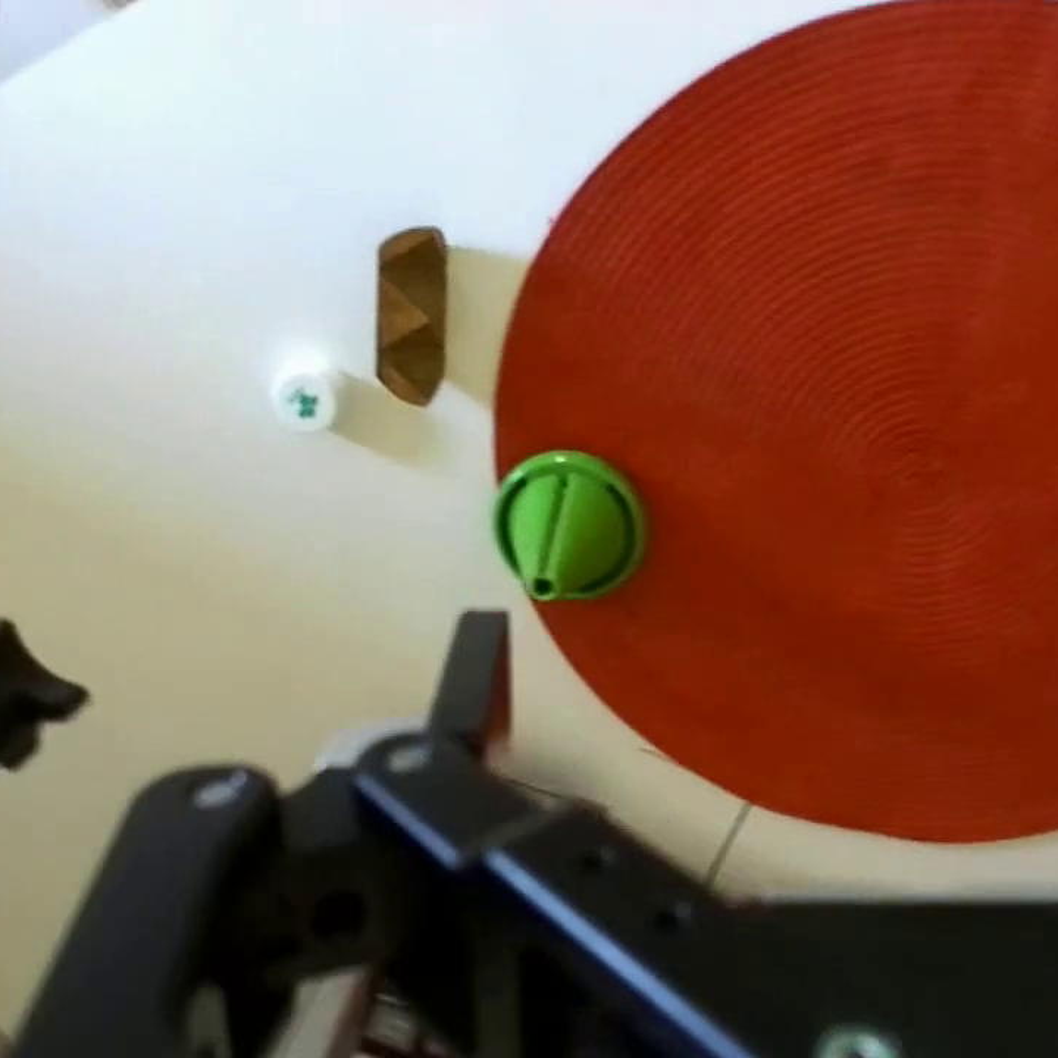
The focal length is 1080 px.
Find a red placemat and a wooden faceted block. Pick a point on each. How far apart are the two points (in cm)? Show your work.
Red placemat: at (966, 321), depth ≈ 43.4 cm
Wooden faceted block: at (410, 291), depth ≈ 44.3 cm
Difference in the image plane ≈ 22.5 cm
Depth difference = 44.3 - 43.4 = 0.9 cm
Distance = sqrt(difference in the image plane^2 + depth difference^2) = sqrt(22.5^2 + 0.9^2) = 22.5 cm
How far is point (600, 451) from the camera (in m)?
0.479
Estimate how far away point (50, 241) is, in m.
0.479
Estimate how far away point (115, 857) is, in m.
0.099
